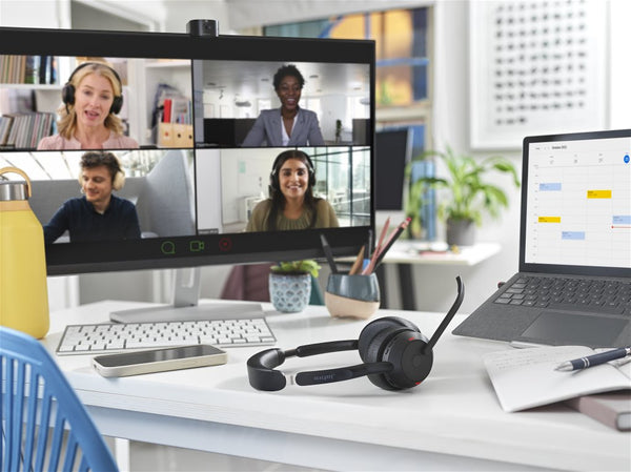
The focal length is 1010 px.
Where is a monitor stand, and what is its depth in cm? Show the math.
Position in the image: (188, 305)
Edge pixels: (109, 313), (259, 303)
Span in pixels = sqrt((259 - 109)**2 + (313 - 303)**2) = 150 px
Real span ~ 21.1 cm
Distance from the camera = focal length * real span / span in pixels = 1010 * 21.1 / 150 = 142.1 cm
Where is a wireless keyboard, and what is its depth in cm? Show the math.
Position in the image: (164, 334)
Edge pixels: (59, 343), (269, 330)
Span in pixels = sqrt((269 - 59)**2 + (343 - 330)**2) = 210 px
Real span ~ 25.3 cm
Distance from the camera = focal length * real span / span in pixels = 1010 * 25.3 / 210 = 121.7 cm
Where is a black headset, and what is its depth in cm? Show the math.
Position in the image: (375, 350)
Edge pixels: (249, 377), (451, 319)
Span in pixels = sqrt((451 - 249)**2 + (377 - 319)**2) = 210 px
Real span ~ 20.9 cm
Distance from the camera = focal length * real span / span in pixels = 1010 * 20.9 / 210 = 100.5 cm
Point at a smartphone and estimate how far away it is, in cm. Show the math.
Position in the image: (158, 360)
Edge pixels: (94, 367), (226, 354)
Span in pixels = sqrt((226 - 94)**2 + (367 - 354)**2) = 133 px
Real span ~ 14.3 cm
Distance from the camera = focal length * real span / span in pixels = 1010 * 14.3 / 133 = 108.6 cm
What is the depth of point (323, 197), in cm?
142.0
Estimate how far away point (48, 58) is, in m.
1.288
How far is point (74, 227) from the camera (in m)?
1.314
